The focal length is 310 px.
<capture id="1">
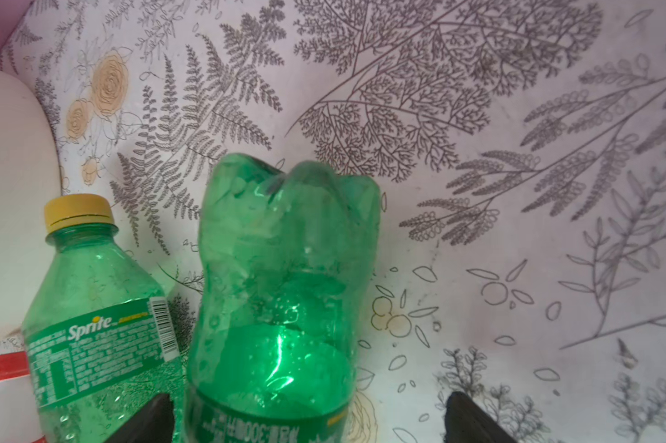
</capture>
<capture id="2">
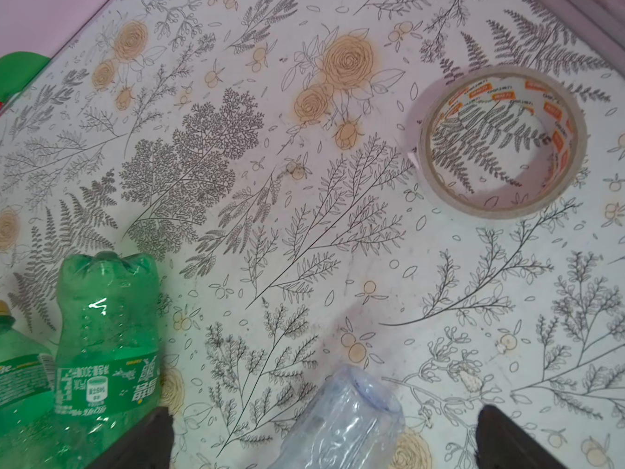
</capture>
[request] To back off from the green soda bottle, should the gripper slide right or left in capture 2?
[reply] Right
